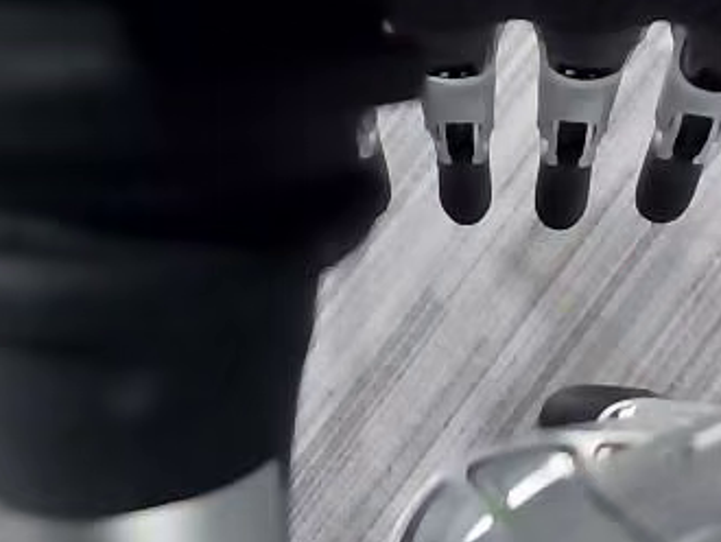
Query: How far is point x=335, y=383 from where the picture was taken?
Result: 26.4 inches.
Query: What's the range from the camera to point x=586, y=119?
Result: 6.0 inches.
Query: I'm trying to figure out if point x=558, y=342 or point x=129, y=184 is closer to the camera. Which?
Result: Point x=129, y=184.
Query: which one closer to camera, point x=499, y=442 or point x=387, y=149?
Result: Point x=499, y=442.
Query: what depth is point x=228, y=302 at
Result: 2.6 inches.
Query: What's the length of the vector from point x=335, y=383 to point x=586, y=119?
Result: 21.5 inches.
